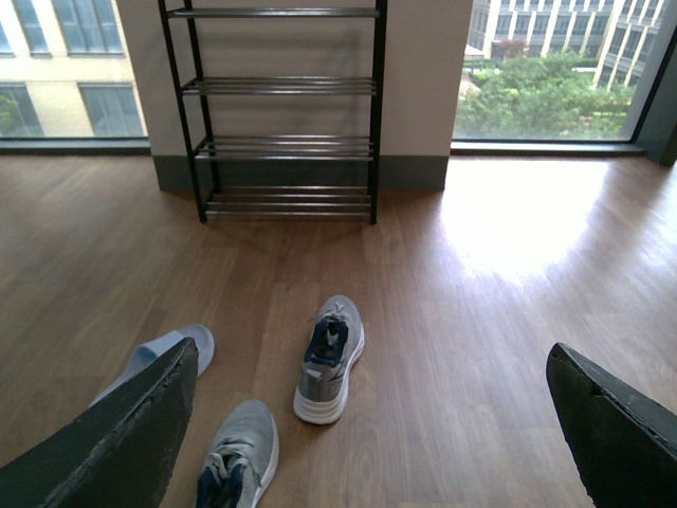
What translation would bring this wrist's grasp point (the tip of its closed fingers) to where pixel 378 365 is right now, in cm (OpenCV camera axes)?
(6.3, 16.9, 65.7)

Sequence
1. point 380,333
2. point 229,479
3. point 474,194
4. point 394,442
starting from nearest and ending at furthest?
point 229,479
point 394,442
point 380,333
point 474,194

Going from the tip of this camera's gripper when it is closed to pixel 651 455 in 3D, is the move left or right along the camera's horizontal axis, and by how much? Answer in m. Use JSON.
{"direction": "right", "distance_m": 0.045}

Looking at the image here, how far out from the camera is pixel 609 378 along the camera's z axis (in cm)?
8.5

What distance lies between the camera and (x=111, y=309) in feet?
2.886

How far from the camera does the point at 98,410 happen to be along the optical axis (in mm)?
74

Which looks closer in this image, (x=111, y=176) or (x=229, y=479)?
(x=229, y=479)

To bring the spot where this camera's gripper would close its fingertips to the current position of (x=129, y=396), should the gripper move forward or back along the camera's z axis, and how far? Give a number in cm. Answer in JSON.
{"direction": "back", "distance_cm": 2.4}

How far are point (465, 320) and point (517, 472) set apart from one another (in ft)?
1.034

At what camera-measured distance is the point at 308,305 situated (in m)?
0.895

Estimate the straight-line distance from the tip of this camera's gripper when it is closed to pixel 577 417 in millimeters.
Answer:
45

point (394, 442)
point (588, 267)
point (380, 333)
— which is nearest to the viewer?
point (394, 442)

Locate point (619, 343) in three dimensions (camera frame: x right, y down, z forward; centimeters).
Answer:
(54.2, 16.3, 80.7)

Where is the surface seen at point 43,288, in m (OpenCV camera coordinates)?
(-0.662, 0.066, 0.938)

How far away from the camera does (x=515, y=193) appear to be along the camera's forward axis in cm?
139.7

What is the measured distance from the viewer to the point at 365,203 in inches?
50.91

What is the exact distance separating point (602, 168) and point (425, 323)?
1.212 metres

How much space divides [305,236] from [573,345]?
68.0cm

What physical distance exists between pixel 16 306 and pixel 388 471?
0.831 m

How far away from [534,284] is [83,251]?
1.113 metres

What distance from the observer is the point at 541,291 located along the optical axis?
942 millimetres

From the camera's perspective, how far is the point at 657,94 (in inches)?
61.82

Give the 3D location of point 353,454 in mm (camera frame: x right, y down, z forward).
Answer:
(23, 292, 626)

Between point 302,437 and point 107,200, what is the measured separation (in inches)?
41.99

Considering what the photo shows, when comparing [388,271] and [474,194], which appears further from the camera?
[474,194]

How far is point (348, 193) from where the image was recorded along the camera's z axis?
1355 mm

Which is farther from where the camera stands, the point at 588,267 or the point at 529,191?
the point at 529,191
